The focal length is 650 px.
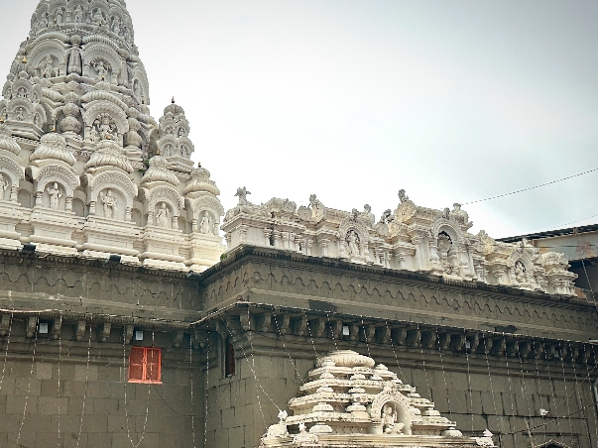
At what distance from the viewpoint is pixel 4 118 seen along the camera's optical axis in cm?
1842

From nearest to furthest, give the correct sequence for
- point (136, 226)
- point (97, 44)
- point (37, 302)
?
point (37, 302) < point (136, 226) < point (97, 44)

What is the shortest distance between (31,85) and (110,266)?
745 centimetres

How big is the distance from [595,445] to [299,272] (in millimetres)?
11187

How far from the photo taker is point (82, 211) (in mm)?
17732

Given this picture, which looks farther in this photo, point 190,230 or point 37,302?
point 190,230

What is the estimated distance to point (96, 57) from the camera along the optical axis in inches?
868

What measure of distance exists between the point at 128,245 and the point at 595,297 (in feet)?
49.6

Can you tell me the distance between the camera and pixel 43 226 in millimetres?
16125

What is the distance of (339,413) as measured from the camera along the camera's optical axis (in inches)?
532

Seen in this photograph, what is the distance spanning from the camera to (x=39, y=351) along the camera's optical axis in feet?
46.3

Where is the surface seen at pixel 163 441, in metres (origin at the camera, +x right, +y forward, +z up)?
(-3.23, 15.06, -5.17)

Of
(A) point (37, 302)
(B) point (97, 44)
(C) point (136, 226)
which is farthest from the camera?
(B) point (97, 44)

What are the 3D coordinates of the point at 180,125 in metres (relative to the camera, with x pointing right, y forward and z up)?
(-3.87, 21.31, 3.21)

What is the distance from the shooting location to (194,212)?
18531 millimetres

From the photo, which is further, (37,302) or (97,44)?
(97,44)

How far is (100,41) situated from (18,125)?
5346 mm

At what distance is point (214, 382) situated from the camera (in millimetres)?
15666

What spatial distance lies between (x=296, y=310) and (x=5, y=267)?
667 cm

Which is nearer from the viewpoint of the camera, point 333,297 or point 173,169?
point 333,297

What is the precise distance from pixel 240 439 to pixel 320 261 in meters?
4.66

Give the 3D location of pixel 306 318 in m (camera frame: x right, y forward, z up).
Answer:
(0.17, 15.05, -2.19)

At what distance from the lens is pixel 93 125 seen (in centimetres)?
2003
